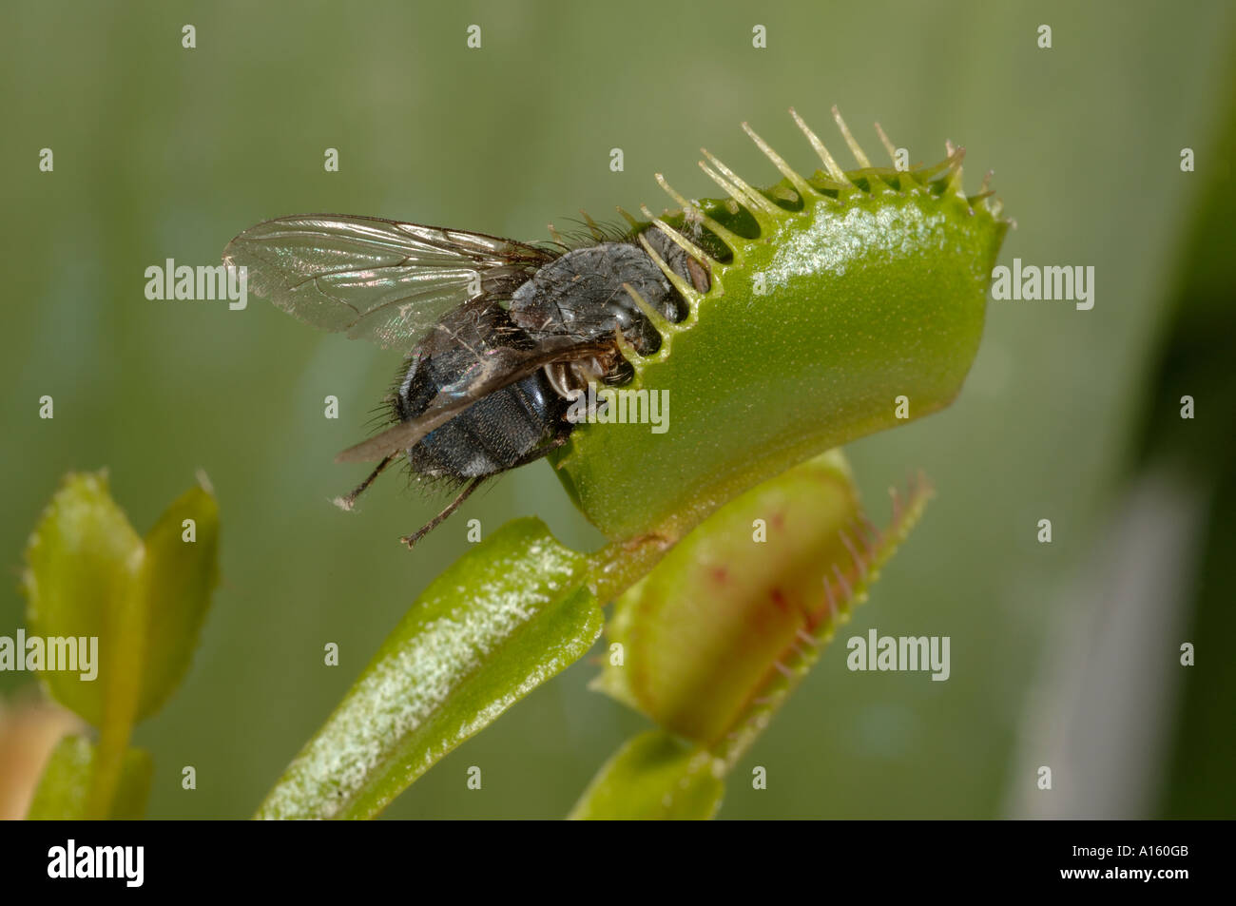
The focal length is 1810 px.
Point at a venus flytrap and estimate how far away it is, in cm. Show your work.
Location: (728, 461)
Edge pixels: (370, 814), (963, 152)
Span in pixels = sqrt((963 - 370)^2 + (814 - 152)^2) = 889 px
True span ≈ 2.7 cm
Depth = focal length * true span / span in pixels = 1810 * 2.7 / 889 = 5.5 cm
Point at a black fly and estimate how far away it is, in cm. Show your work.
Location: (469, 329)
Edge pixels: (223, 259), (654, 351)
Span in pixels = sqrt((654 - 223)^2 + (351 - 259)^2) = 441 px
True span ≈ 1.5 cm
Depth = focal length * true span / span in pixels = 1810 * 1.5 / 441 = 6.2 cm
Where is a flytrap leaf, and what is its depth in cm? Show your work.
Location: (794, 335)
Edge pixels: (586, 513), (983, 186)
Span in pixels = sqrt((983 - 586)^2 + (513 - 186)^2) = 514 px
True span ≈ 1.5 cm
Depth = focal length * true span / span in pixels = 1810 * 1.5 / 514 = 5.3 cm
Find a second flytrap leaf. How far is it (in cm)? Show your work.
Location: (445, 674)
Edge pixels: (260, 818), (573, 552)
Span in pixels = sqrt((573 - 260)^2 + (818 - 552)^2) = 411 px
True span ≈ 1.2 cm
Depth = focal length * true span / span in pixels = 1810 * 1.2 / 411 = 5.3 cm
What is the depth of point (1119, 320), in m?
0.089
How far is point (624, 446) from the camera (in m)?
0.054
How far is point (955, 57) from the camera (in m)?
0.085
